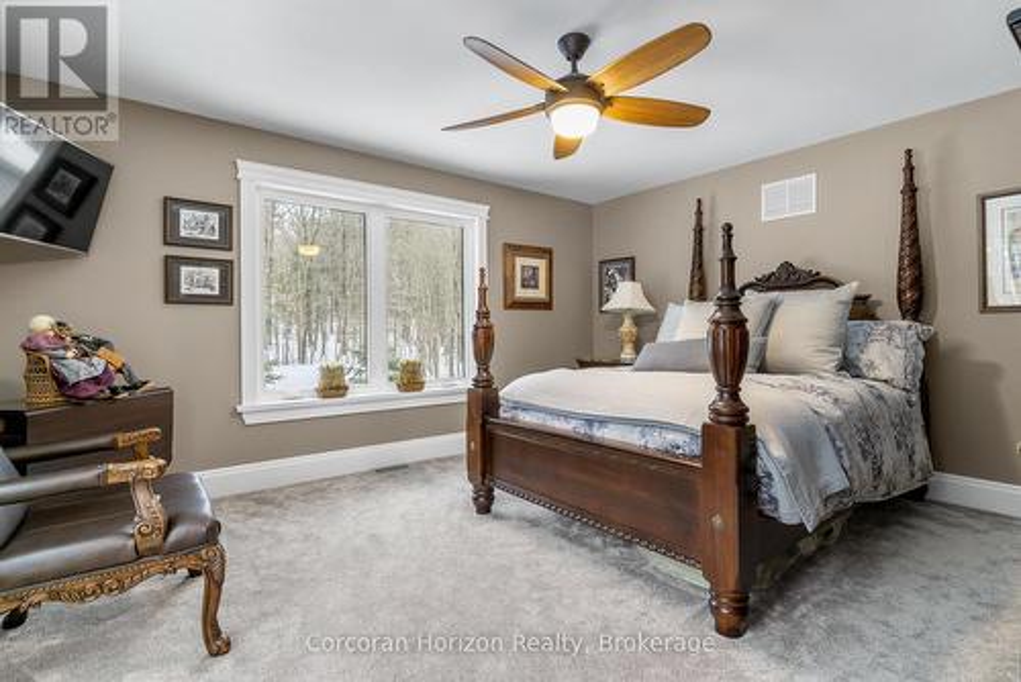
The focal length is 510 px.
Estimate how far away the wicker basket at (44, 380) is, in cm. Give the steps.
Edge pixels: (37, 352), (37, 408)
Real size ~ 24.1 cm
Size in pixels = 408 - 352 = 56 px
Depth = focal length * real size / size in pixels = 510 * 24.1 / 56 = 219.5 cm
